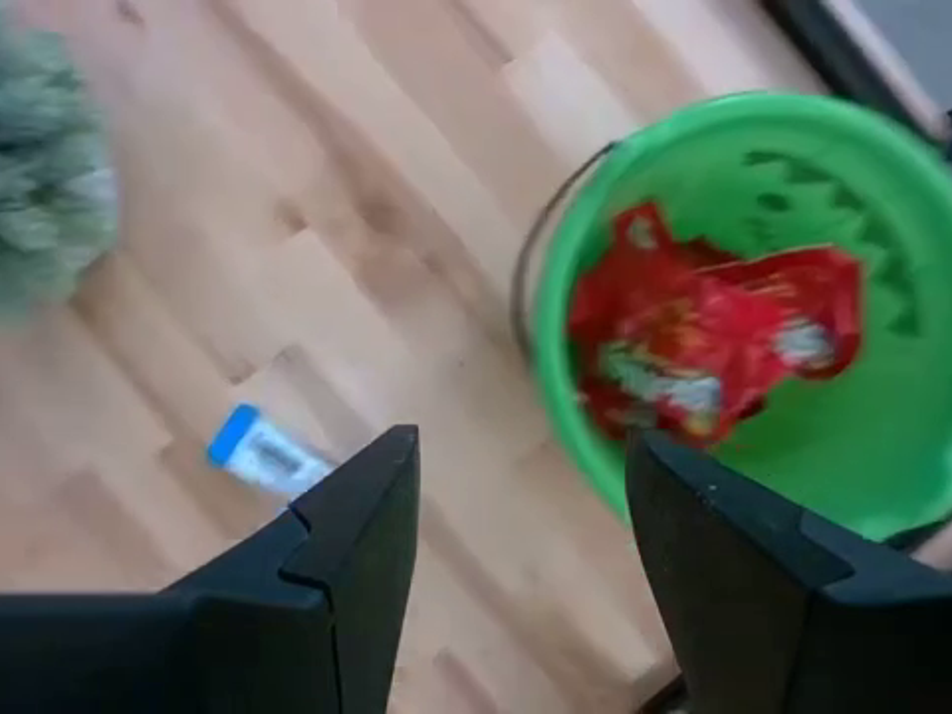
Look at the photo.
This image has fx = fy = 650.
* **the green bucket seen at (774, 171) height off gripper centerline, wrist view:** up: 33 mm
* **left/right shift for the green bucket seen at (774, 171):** right: 111 mm
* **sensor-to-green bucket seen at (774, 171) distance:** 263 mm
